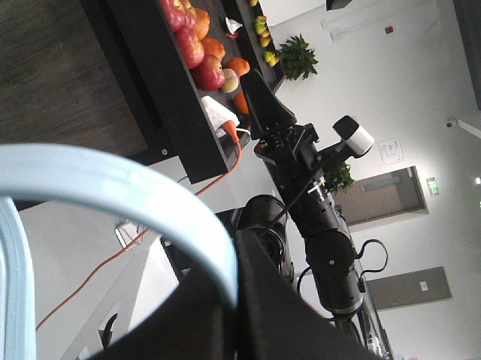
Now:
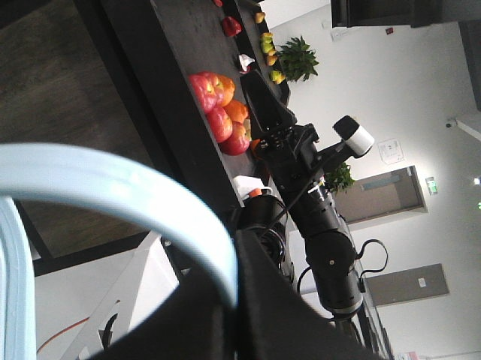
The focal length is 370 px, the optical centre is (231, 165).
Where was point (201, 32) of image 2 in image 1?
out of view
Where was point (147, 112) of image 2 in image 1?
[112, 26]
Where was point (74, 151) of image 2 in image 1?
on the gripper
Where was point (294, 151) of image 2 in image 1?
moved
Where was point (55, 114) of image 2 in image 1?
[20, 35]
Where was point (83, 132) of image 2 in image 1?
[48, 54]
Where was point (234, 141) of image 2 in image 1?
[208, 72]
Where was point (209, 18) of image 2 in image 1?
out of view
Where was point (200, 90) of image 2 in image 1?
[168, 4]
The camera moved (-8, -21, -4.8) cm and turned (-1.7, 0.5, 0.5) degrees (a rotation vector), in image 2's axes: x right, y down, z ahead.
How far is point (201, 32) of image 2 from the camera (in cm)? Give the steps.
Same point in image 1: out of view, so can't triangulate
Depth by eye ≈ 132.1 cm
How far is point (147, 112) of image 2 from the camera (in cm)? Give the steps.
Same point in image 1: (112, 26)
Lens distortion: small
Corrected for the turn = (112, 26) rotated by (1.7, -0.5, -0.5) degrees = (106, 14)
Shift in y = 14 - 112 = -98 px
Pixels from centre = 14 - 165 = -151 px
Depth = (focal length * move down - pixels from centre * move ahead) / shift = (370 * (-21) - (-151) * (-4.8)) / (-98) = (-7770 - 724.8) / (-98) = -8494.8 / (-98) = 86.7 cm
